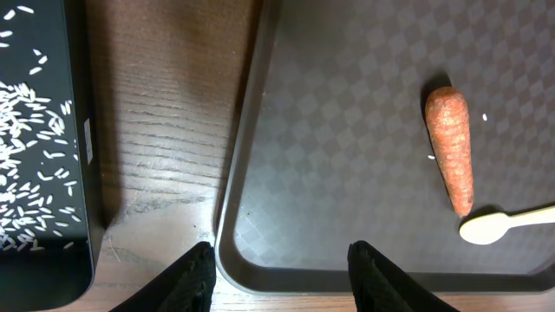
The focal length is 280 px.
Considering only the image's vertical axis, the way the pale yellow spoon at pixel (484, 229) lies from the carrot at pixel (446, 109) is down.
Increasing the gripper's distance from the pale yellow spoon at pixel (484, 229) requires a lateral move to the left.
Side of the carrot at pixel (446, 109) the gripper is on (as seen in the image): left
